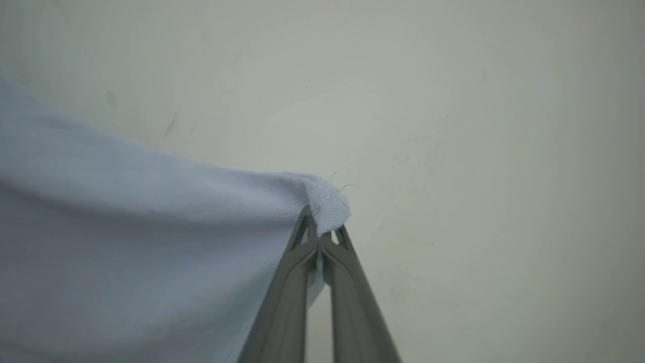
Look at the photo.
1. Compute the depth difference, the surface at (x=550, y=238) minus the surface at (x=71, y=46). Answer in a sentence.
Taking the surface at (x=71, y=46) as the reference, the surface at (x=550, y=238) is farther away by 1.7 in.
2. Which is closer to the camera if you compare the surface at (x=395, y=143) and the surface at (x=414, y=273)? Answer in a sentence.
In this photo, of the surface at (x=395, y=143) and the surface at (x=414, y=273), the one closer to the camera is the surface at (x=395, y=143).
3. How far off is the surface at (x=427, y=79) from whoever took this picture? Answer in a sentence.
The surface at (x=427, y=79) has a depth from the camera of 8.4 in.
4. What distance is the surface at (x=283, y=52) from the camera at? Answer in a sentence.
The z-distance from the camera to the surface at (x=283, y=52) is 8.3 in.
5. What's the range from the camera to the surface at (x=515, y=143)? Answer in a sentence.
Judging by eye, the surface at (x=515, y=143) is 8.9 in from the camera.
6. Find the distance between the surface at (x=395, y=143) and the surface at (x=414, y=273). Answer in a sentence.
Taking depth into account, the surface at (x=395, y=143) and the surface at (x=414, y=273) are 5.7 in apart.
